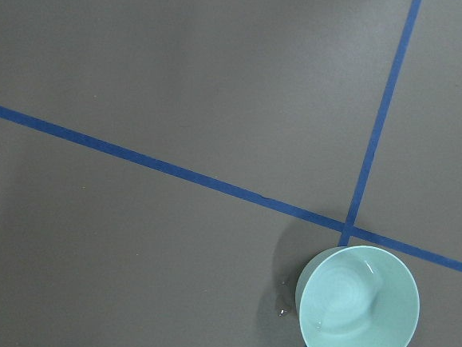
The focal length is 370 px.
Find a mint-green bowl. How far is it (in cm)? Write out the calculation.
Pixel: (358, 303)
Endpoints: (296, 301), (419, 301)
Apparent size = 419 − 296 = 123 px
True size ≈ 11.8 cm
Depth = focal length × true size / apparent size = 370 × 11.8 / 123 = 35.5 cm
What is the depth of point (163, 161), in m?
0.359
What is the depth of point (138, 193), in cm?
35.6
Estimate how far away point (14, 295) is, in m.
0.341
